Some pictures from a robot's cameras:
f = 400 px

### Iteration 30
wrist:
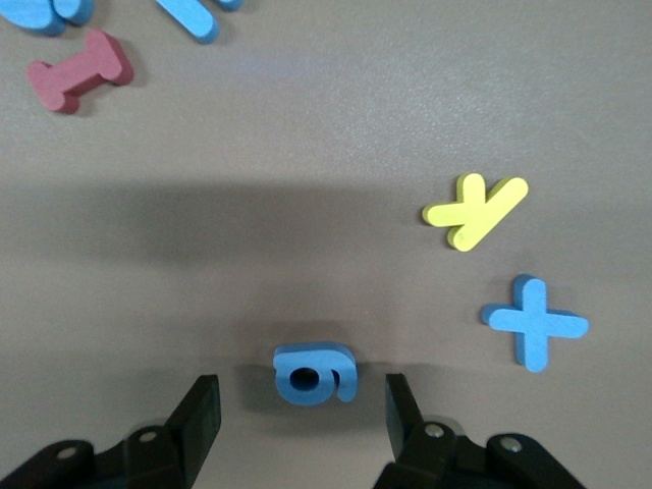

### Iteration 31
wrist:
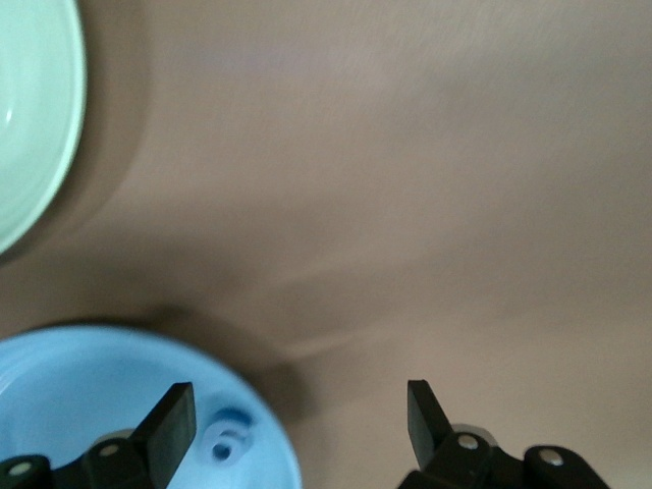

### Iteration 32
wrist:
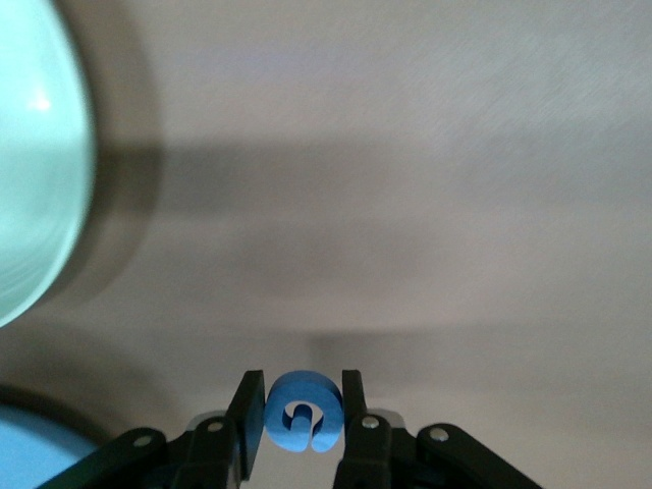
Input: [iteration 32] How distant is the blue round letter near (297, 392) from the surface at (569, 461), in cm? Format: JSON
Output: {"value_cm": 15.4}
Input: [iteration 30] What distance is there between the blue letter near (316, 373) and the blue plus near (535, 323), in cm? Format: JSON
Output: {"value_cm": 8.7}
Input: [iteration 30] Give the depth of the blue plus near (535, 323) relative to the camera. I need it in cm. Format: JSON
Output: {"value_cm": 14.8}
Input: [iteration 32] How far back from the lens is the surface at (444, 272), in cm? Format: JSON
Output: {"value_cm": 17.7}
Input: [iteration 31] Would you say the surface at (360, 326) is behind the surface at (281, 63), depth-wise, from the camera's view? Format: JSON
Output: {"value": true}
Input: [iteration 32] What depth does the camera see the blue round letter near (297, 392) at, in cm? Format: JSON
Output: {"value_cm": 14.3}
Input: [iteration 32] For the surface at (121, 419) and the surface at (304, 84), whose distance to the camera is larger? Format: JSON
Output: {"value": "surface at (121, 419)"}
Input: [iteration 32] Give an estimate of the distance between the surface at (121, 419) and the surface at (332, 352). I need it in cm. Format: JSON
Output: {"value_cm": 12.3}
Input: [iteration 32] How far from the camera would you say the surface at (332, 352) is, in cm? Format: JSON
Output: {"value_cm": 19.1}
